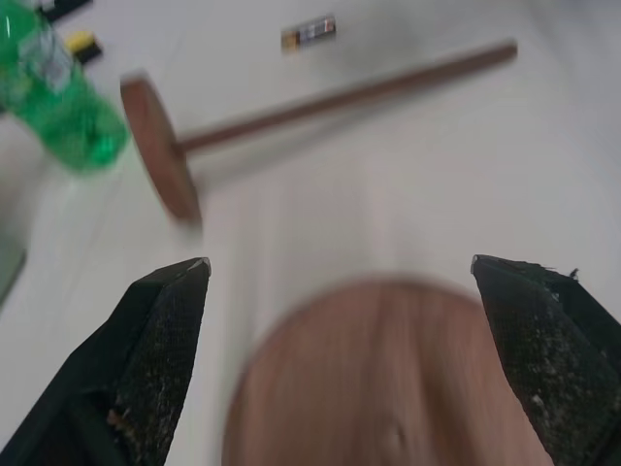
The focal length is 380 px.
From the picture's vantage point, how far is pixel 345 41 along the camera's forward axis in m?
0.328

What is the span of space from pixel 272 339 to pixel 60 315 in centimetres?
15.8

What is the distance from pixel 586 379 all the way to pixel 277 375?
14.0 cm

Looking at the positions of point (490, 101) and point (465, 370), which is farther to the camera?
point (490, 101)

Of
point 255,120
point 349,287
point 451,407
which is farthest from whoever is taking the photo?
point 255,120

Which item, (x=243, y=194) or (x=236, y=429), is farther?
(x=243, y=194)

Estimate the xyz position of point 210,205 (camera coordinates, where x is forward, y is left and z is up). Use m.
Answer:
(0.267, 0.070, 0.021)

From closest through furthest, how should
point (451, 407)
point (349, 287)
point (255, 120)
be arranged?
point (451, 407)
point (349, 287)
point (255, 120)

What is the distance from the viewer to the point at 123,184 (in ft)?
0.995

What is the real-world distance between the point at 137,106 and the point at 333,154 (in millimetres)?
124

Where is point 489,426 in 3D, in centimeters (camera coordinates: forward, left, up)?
(15.0, -7.1, -7.6)

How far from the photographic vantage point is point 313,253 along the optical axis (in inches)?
8.87

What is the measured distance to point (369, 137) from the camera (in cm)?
26.2

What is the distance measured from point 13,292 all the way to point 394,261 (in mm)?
269

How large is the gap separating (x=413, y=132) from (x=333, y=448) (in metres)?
0.194

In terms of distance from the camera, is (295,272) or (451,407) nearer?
(451,407)

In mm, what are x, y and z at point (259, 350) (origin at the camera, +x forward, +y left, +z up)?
(189, 25, -57)

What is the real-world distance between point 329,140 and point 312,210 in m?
0.059

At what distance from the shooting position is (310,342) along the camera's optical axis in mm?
185

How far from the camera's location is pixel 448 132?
24.8 cm

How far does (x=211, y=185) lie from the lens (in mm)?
276

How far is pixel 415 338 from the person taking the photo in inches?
6.90

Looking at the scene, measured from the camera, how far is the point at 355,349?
179mm
